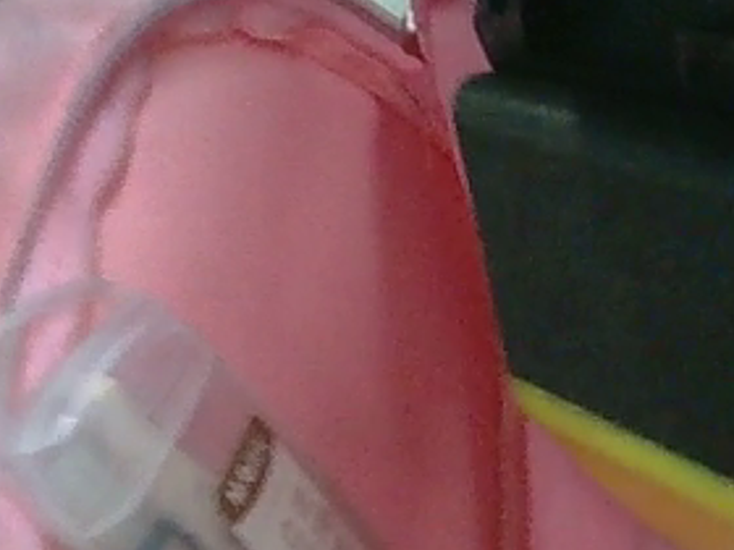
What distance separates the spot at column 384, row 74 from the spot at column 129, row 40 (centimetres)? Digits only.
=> 6.3
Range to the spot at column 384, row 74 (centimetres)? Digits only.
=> 22.8
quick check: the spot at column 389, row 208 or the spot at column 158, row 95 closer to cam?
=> spot at column 158, row 95
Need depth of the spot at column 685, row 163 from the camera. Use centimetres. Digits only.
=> 10.1
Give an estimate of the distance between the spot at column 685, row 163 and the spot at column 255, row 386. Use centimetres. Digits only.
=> 10.1
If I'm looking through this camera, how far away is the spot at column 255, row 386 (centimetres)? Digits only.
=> 18.4
